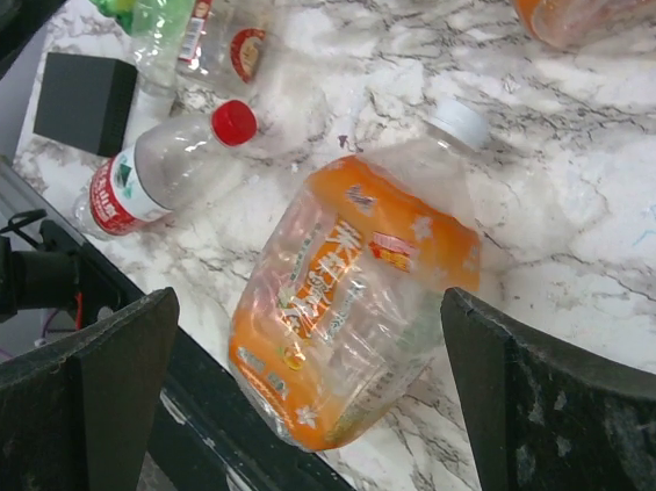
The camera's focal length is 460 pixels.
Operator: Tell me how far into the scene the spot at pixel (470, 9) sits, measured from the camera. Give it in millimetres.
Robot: approximately 274 millimetres
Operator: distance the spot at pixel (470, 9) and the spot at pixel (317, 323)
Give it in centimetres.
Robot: approximately 21.0 centimetres
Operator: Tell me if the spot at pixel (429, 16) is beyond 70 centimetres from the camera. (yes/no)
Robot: no
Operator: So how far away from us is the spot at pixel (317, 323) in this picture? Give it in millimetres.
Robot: approximately 227 millimetres
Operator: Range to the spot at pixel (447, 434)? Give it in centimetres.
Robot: approximately 27.4 centimetres
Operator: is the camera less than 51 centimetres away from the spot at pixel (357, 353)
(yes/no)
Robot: yes
